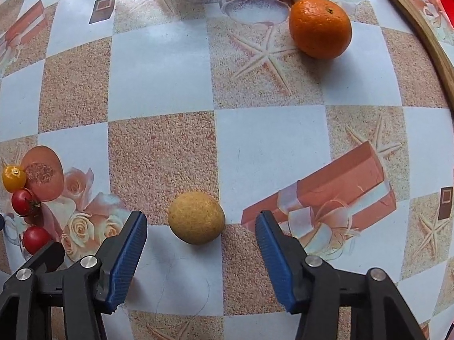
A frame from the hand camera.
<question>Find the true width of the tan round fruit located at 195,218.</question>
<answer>2.6 centimeters</answer>
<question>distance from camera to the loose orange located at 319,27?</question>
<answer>9.6 centimeters</answer>
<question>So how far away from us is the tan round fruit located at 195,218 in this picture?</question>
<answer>10.6 centimeters</answer>
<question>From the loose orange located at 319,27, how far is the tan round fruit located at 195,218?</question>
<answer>11.5 centimeters</answer>
